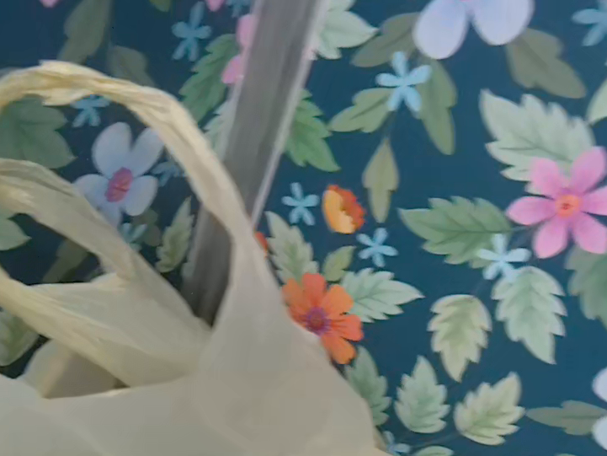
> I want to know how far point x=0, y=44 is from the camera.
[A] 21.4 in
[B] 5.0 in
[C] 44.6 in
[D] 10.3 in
[D]
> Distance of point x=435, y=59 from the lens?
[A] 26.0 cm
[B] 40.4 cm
[B]
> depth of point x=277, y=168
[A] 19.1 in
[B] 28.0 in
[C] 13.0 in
[A]
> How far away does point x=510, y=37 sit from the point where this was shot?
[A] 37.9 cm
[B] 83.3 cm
[A]
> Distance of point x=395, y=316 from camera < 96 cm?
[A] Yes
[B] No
[A]
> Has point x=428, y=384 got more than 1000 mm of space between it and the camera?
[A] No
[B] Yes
[A]
